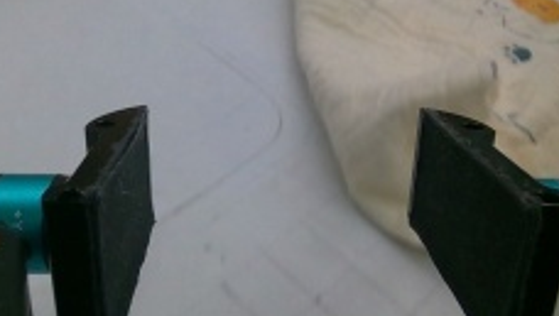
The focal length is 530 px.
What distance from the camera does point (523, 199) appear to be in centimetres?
7.5

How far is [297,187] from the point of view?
0.211 m

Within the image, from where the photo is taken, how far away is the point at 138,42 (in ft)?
0.843

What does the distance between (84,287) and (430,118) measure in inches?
2.72

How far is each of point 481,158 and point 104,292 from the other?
0.060 metres

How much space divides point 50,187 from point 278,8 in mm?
246

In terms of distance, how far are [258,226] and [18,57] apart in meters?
0.139

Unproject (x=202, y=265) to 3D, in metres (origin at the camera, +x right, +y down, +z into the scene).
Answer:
(-0.026, 0.036, 0.179)

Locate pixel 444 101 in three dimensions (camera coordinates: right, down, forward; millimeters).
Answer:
(61, -21, 203)

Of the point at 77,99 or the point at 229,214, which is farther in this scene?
the point at 77,99

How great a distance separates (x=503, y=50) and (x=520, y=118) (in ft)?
0.203

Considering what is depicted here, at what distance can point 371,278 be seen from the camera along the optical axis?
188mm

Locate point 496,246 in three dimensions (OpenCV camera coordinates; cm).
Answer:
(3.1, 1.3, 8.2)

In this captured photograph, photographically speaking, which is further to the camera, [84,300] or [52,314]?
[52,314]

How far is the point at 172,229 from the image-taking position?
18.6 centimetres

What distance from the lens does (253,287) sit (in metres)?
0.177

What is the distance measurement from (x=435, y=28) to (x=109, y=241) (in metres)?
0.279

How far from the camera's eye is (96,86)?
23.0 cm

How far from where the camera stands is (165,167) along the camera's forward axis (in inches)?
8.06

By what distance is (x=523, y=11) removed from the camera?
34.9 cm

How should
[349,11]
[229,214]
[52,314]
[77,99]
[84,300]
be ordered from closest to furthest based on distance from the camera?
[84,300] → [52,314] → [229,214] → [77,99] → [349,11]

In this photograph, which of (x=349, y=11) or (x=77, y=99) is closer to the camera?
(x=77, y=99)

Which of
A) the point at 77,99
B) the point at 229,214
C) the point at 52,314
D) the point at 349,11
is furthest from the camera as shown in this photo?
the point at 349,11
